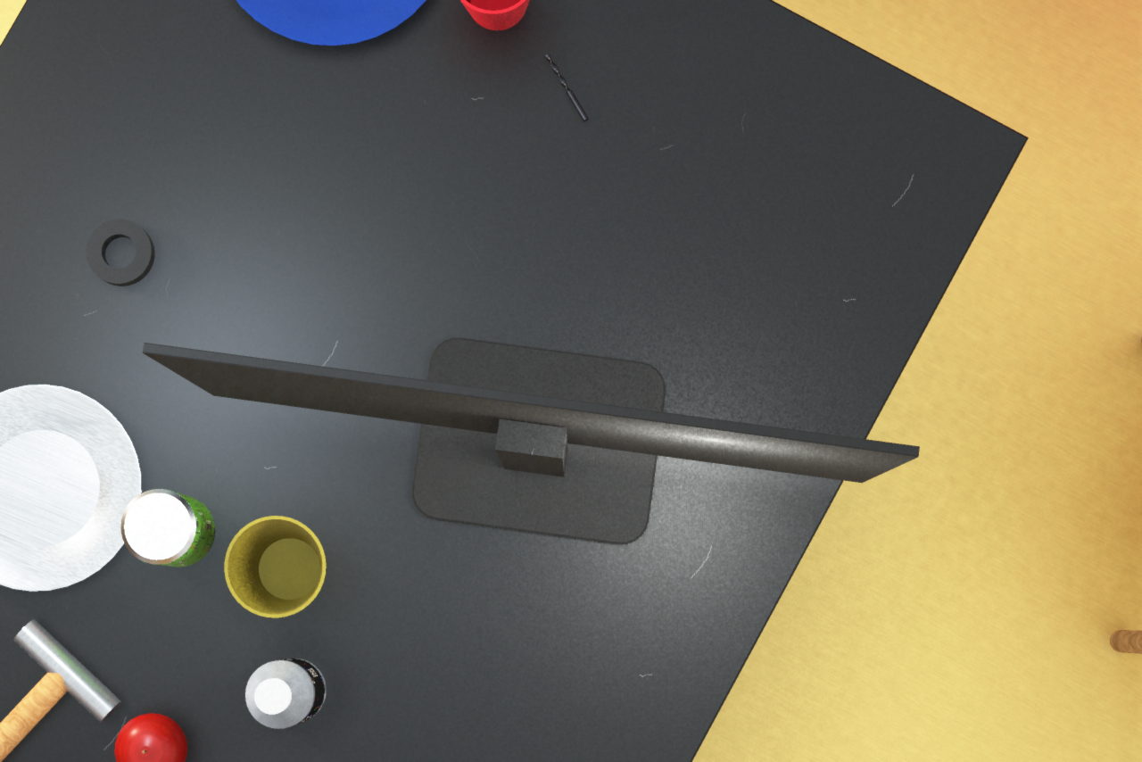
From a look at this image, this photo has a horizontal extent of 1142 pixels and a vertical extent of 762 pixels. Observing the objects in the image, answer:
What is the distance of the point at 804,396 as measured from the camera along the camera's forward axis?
89.13 inches

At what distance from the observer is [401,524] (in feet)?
7.39

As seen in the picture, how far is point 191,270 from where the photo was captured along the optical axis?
7.468 feet

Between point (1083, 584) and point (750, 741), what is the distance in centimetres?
46.0

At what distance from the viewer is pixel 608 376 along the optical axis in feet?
7.40

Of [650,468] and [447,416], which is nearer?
[447,416]

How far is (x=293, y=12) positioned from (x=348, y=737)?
676 millimetres

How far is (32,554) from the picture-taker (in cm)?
224.4

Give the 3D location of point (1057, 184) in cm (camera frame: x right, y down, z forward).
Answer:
(61.8, -25.0, 309.9)

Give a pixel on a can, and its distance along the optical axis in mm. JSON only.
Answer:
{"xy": [167, 528], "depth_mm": 2132}

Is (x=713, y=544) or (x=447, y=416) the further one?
(x=713, y=544)

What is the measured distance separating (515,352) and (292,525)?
0.27 meters

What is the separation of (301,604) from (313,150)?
43.3 centimetres

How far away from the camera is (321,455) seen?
2.26 m

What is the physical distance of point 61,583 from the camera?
2232 millimetres

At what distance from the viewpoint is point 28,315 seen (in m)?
2.27

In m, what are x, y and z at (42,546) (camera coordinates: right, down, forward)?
(-0.487, 0.152, 2.248)
